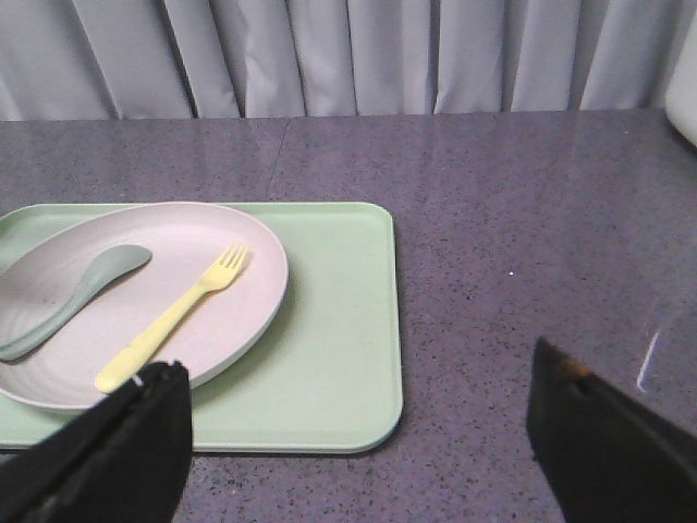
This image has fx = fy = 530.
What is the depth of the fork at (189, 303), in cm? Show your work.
Physical span ≈ 16.1 cm
Opposite edges: (99, 390), (248, 248)
Span in pixels = sqrt((248 - 99)^2 + (390 - 248)^2) = 206 px
Distance from the camera = focal length * physical span / span in pixels = 530 * 16.1 / 206 = 41.4 cm
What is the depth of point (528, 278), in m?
0.440
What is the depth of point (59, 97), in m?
0.722
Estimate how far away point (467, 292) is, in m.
0.428
